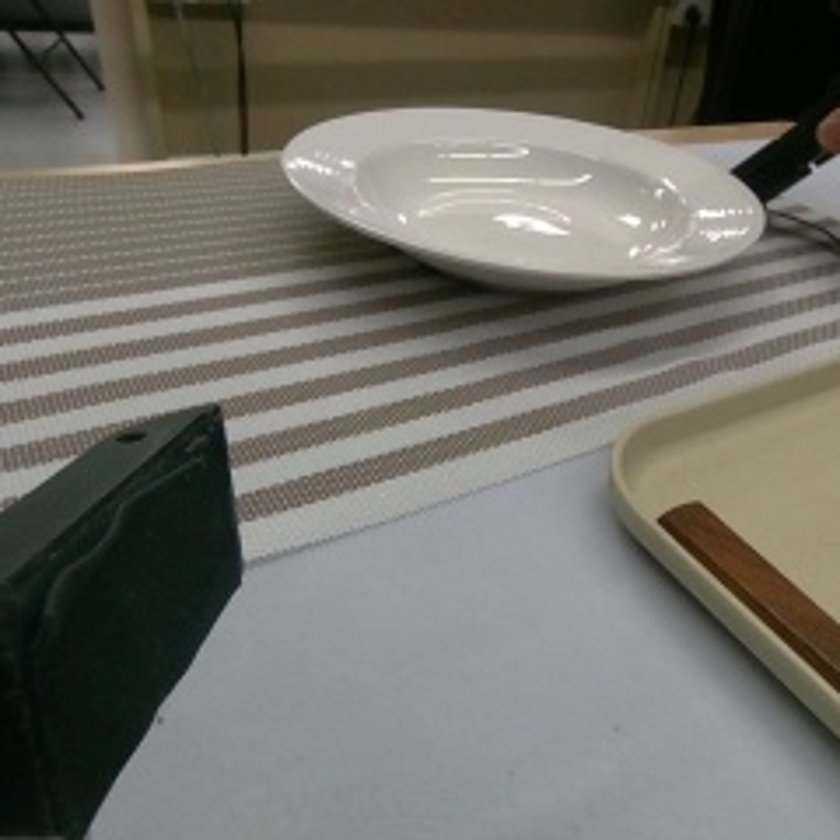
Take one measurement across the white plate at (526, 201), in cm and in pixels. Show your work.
True span ~ 19.8 cm
Opposite edges: (289, 175), (762, 227)
Apparent span = sqrt((762 - 289)**2 + (227 - 175)**2) = 476 px
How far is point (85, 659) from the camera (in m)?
0.063
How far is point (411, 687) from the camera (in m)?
0.162
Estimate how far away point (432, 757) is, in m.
0.149
